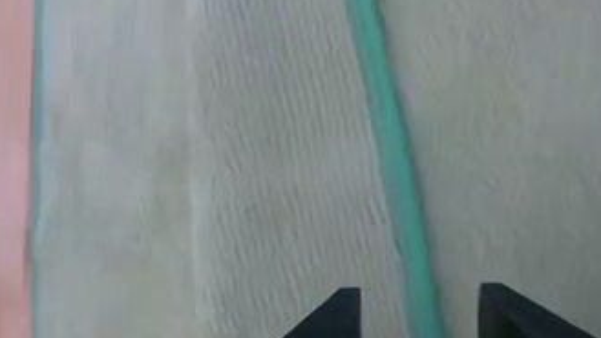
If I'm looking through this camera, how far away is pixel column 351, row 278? 14.3 cm
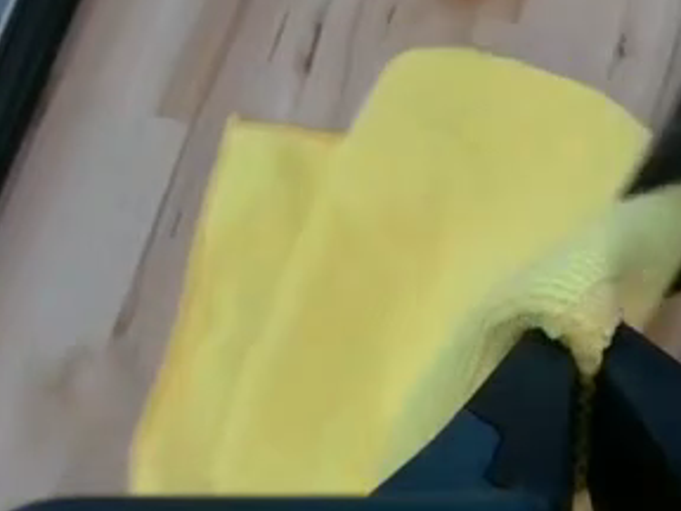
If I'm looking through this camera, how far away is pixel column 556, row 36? 35.1 cm
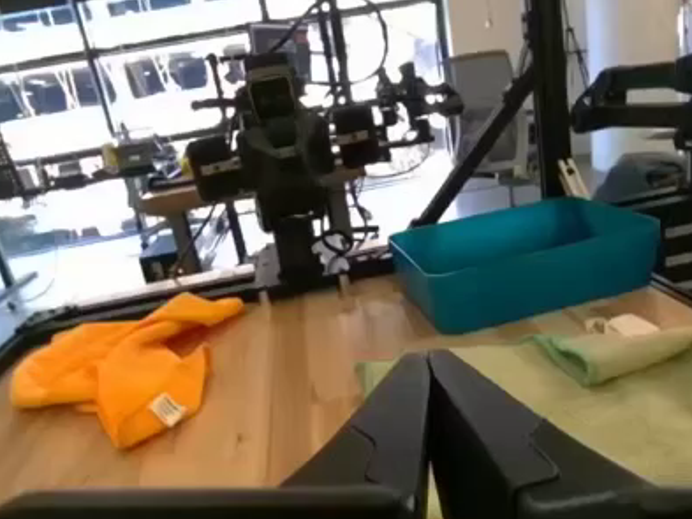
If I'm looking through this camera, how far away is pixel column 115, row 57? 333.2 cm
